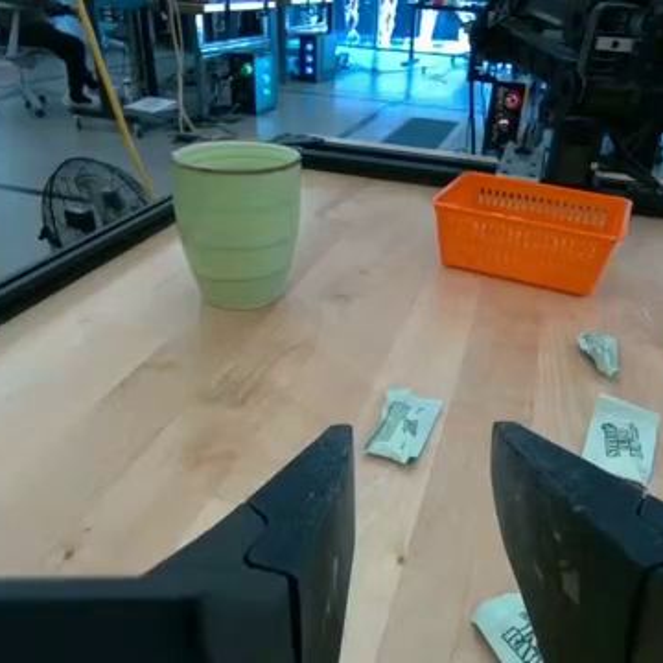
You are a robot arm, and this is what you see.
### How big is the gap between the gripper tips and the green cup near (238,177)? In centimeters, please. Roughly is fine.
Approximately 30 centimeters.

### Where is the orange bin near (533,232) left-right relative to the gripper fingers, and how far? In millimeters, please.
For the orange bin near (533,232): 118 millimeters to the right.

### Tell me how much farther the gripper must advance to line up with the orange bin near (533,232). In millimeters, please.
Approximately 359 millimeters.

